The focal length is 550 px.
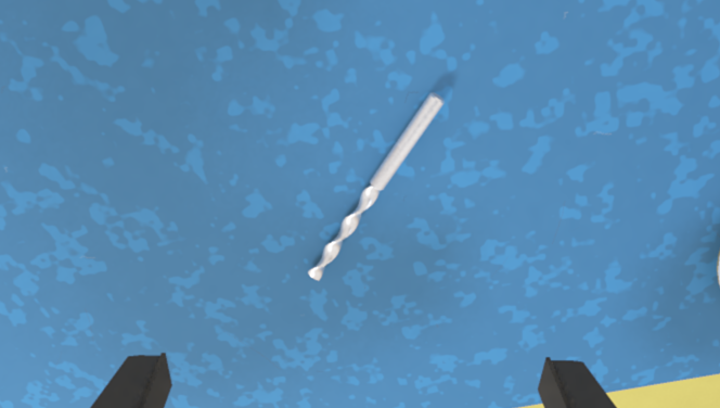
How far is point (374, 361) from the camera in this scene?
8.12 inches

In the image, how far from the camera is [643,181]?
6.52 inches

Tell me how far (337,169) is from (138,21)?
68mm

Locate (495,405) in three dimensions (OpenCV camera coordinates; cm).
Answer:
(5.3, 7.9, 21.8)

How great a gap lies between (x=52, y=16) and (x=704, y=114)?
17.9 centimetres

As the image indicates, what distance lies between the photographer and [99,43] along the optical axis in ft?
0.48

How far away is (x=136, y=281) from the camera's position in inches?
7.39

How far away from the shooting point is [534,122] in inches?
6.15

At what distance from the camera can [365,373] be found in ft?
0.69

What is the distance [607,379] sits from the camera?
0.21 meters

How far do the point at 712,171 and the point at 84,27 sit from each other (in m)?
0.18

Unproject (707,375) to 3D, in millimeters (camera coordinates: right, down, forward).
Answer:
(132, 66, 211)

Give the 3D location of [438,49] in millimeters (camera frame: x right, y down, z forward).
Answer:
(21, -41, 146)

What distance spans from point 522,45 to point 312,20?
5.6cm

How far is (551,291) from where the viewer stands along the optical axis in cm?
18.8

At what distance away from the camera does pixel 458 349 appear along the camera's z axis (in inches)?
7.97
